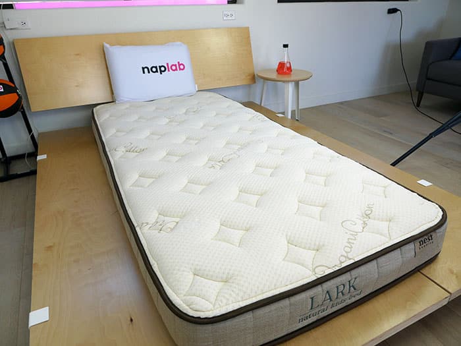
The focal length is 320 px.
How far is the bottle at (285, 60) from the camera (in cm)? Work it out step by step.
Edges: (284, 43), (284, 75)
True size ~ 28.0 cm
Size in the image = 75 - 43 = 32 px
Distance from the camera = focal length * true size / size in the image = 320 * 28.0 / 32 = 280.0 cm
